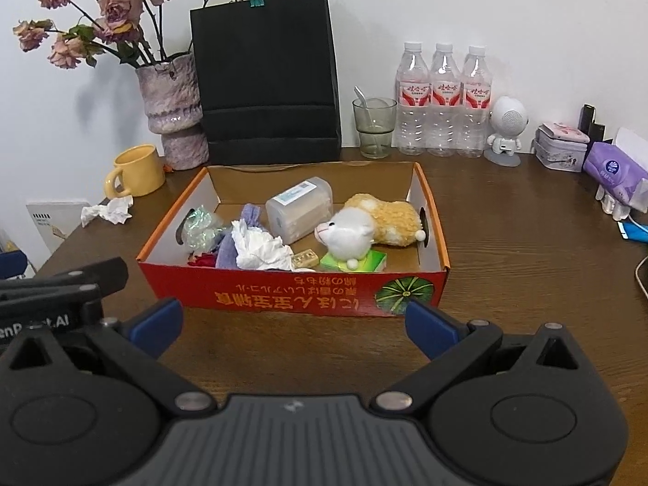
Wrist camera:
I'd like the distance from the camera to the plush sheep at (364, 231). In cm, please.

36.2 centimetres

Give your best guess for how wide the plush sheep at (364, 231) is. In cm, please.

6.4 centimetres

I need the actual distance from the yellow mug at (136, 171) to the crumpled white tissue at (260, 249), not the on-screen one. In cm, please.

37.0 centimetres

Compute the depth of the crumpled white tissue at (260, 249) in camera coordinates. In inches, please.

15.2 inches

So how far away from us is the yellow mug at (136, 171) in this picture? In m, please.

0.606 metres

